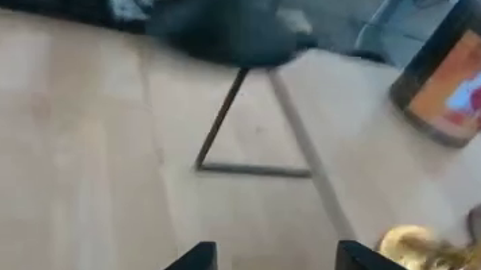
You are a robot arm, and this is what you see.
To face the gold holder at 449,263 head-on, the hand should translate 9.3 cm right and 5.4 cm down.
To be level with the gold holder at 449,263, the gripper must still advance 8.7 cm.
